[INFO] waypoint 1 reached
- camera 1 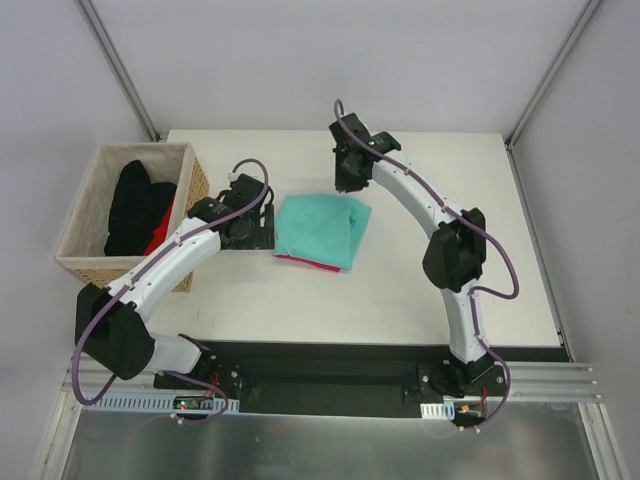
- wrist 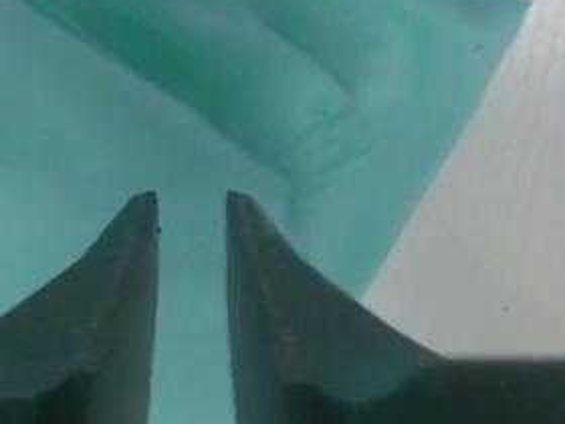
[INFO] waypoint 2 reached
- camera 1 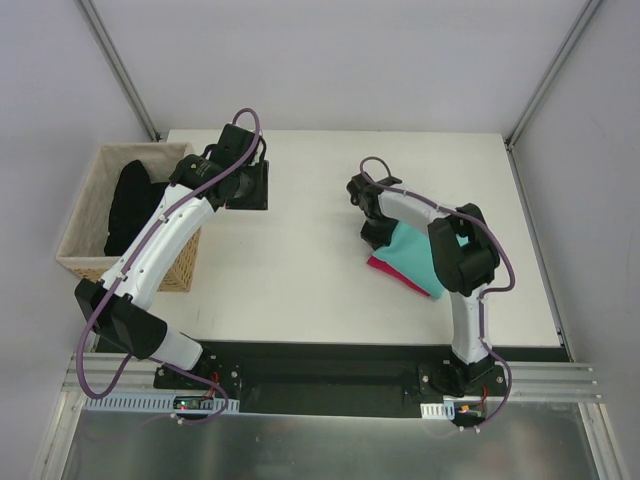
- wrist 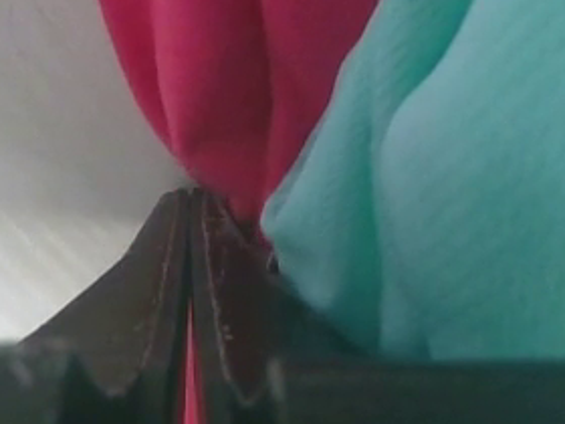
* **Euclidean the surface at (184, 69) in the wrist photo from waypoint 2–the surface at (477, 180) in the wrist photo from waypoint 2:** 52 millimeters
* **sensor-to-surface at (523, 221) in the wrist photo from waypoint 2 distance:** 76 millimeters
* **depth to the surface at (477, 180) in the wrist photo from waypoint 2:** 76 millimeters
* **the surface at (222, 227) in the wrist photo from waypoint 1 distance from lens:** 194 millimeters
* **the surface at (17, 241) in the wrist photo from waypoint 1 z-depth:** 193 millimeters
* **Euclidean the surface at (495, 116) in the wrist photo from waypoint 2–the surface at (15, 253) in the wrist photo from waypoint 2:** 103 millimeters
